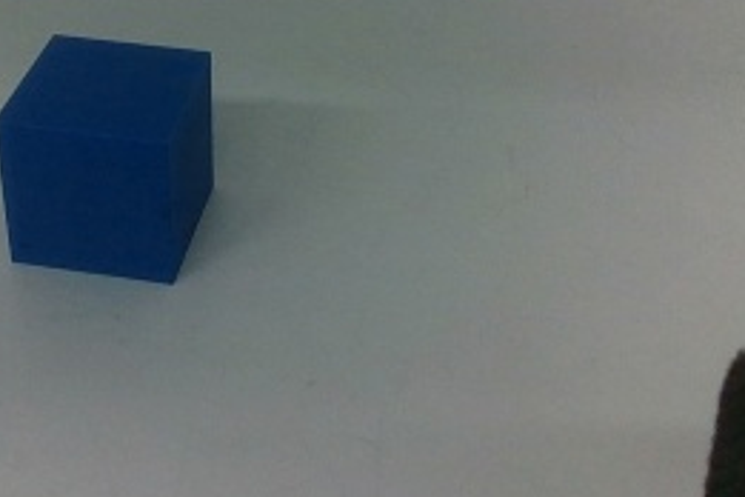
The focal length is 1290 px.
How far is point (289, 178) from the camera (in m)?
0.43
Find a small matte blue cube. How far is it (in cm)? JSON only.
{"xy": [107, 115], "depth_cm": 35.9}
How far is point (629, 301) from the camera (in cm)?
38.6
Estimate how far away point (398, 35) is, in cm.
51.4
